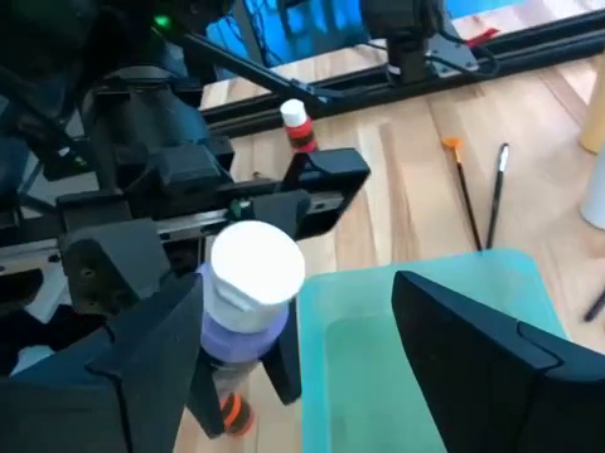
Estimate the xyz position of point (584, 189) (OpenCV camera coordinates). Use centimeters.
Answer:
(28.2, -3.8, 43.3)

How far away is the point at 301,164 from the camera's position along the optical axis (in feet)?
0.62

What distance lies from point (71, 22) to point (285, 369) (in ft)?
0.53

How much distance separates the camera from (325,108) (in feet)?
2.00

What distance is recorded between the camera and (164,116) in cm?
17.2

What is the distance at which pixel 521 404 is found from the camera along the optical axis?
6.6 cm

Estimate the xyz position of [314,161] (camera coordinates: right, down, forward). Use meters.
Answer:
(0.005, -0.029, 0.187)

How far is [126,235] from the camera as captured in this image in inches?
5.19

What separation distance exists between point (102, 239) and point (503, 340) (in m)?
0.11

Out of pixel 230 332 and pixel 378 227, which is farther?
pixel 378 227

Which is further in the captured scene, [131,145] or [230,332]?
[131,145]

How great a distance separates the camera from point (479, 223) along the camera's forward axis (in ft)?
1.43

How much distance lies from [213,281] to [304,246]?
36.5cm

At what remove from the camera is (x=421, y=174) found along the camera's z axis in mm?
501

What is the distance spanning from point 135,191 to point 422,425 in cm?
29.3

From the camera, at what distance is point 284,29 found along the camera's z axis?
2.67m

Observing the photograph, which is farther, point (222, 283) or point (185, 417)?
point (185, 417)
